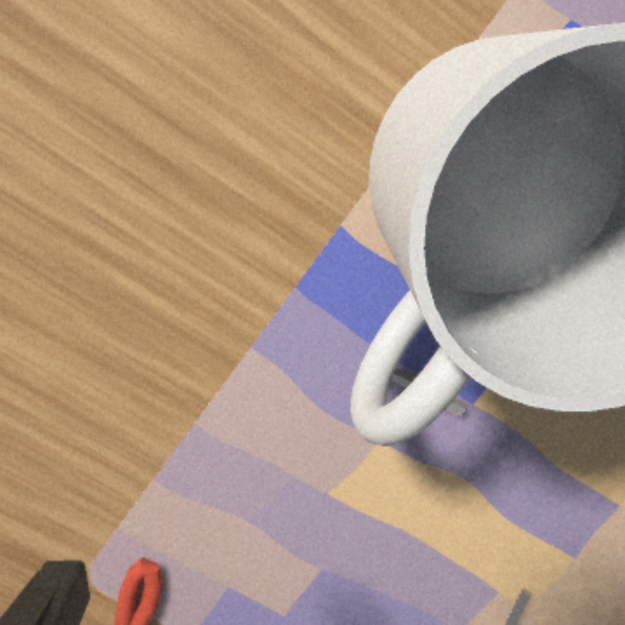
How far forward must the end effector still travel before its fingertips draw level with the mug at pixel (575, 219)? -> Roughly 10.9 centimetres ahead of the tips.
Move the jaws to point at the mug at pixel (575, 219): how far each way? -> Just 6.8 centimetres to the right and 3.8 centimetres up.
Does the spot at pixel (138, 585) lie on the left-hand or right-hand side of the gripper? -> From what I can see, left.
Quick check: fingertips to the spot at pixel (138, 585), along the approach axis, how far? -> 10.3 centimetres in the pointing direction.
